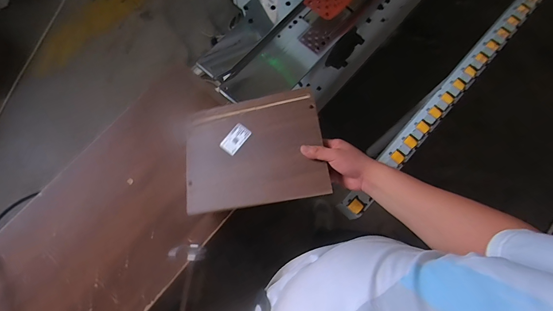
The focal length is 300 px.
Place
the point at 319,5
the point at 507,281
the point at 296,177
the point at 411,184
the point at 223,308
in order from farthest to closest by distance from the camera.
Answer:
the point at 223,308 → the point at 319,5 → the point at 296,177 → the point at 411,184 → the point at 507,281

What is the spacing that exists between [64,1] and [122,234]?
171.5 cm

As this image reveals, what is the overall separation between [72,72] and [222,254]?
129.7 centimetres

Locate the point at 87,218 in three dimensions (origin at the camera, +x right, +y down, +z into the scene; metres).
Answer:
(-0.405, 0.135, 0.622)

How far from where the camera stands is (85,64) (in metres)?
1.620

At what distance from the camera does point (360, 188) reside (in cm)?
55.7

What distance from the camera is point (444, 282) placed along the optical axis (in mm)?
252

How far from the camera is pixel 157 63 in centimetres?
162.5

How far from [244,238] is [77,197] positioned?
0.789 metres

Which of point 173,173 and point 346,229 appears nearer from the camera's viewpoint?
point 173,173

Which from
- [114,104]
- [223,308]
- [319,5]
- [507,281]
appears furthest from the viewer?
[114,104]

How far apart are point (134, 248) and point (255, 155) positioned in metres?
0.319

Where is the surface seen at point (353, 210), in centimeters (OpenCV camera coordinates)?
(16.5, 12.0, 66.2)

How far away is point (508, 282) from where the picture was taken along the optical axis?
23.1 centimetres

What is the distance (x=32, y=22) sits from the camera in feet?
5.370

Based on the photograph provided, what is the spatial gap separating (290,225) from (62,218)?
887mm

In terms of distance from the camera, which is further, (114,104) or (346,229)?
(114,104)

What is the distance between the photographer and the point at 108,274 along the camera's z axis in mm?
594

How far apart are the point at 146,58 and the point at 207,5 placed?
0.445m

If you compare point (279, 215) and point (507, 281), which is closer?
point (507, 281)

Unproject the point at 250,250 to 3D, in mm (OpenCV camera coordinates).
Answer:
(-116, 415, 1307)

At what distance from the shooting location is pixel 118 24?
1.672 m

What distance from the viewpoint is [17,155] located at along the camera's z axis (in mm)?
1445
